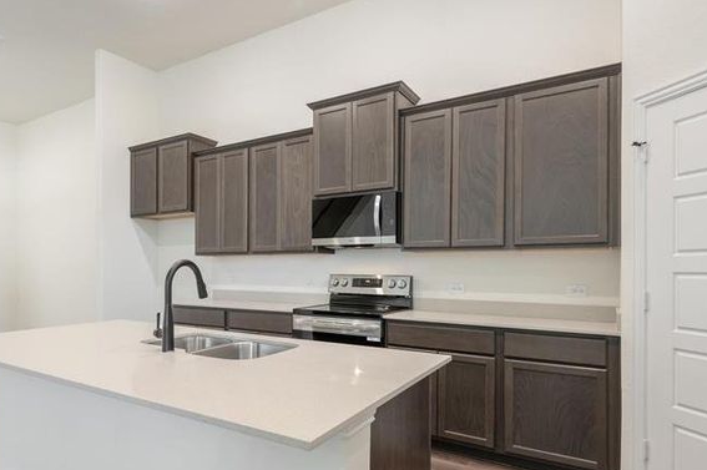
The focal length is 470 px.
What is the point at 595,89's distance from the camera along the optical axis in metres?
3.09

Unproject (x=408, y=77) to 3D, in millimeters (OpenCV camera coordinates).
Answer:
(409, -1266, 4074)

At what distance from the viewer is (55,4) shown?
4.03 meters

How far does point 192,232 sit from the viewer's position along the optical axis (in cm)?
514

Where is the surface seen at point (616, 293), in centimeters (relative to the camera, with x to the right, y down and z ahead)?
(164, 39, 325)

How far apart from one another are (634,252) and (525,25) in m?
1.91

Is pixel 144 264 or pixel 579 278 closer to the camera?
pixel 579 278

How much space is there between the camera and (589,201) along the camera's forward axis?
10.0ft

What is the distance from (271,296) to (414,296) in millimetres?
1504

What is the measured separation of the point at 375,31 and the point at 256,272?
8.06ft

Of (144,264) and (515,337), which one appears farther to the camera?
(144,264)

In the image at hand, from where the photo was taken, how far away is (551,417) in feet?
9.19

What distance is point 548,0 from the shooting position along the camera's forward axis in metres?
3.65

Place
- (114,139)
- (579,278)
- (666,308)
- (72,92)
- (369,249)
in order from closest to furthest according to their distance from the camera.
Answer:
(666,308), (579,278), (369,249), (114,139), (72,92)

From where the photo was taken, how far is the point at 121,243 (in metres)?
4.94

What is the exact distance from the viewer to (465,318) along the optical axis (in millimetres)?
3249

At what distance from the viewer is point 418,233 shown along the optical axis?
3.54 metres

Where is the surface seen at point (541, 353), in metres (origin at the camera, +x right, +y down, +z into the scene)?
(1.06, 0.70, 2.87)

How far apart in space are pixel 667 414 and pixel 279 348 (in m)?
1.91

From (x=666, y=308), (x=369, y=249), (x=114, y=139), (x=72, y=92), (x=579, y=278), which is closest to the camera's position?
(x=666, y=308)

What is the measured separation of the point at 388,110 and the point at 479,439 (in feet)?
7.69

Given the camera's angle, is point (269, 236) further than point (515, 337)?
Yes

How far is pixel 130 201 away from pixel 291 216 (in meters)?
2.19
